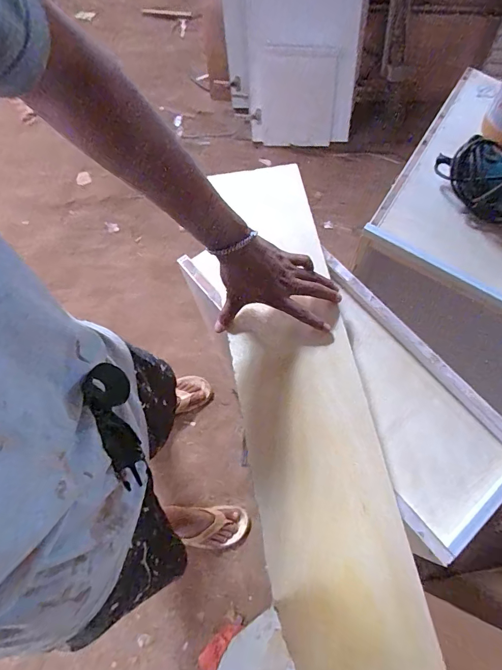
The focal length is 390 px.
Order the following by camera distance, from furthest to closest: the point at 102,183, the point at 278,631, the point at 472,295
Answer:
the point at 102,183, the point at 472,295, the point at 278,631

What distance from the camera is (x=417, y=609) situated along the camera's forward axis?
16.55 inches

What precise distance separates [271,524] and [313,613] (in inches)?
4.19

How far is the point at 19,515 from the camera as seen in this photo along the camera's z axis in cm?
25.5

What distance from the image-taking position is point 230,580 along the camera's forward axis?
1.186 meters

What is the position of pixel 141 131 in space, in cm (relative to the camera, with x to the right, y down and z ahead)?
(-9.7, -18.7, 37.9)

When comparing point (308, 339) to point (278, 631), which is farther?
point (308, 339)

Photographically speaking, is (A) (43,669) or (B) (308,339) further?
(A) (43,669)

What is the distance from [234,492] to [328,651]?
88.4 centimetres

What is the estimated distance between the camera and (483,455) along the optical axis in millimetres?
513

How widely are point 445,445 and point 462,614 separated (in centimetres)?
90.6

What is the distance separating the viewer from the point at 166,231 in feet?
5.686

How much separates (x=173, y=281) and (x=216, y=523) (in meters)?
0.909

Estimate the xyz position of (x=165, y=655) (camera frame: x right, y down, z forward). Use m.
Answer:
(-0.225, 0.887, 1.121)

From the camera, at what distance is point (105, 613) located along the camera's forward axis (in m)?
0.479

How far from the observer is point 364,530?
467mm

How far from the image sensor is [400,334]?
1.880 ft

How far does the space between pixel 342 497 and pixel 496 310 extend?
400 mm

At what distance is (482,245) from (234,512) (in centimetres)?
103.3

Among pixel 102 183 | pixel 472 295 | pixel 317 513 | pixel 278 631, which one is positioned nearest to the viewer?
pixel 278 631

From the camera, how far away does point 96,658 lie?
1118 mm

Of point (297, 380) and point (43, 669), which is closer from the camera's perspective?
point (297, 380)

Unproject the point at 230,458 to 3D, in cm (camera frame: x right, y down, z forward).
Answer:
(-5.9, 41.8, 133.7)
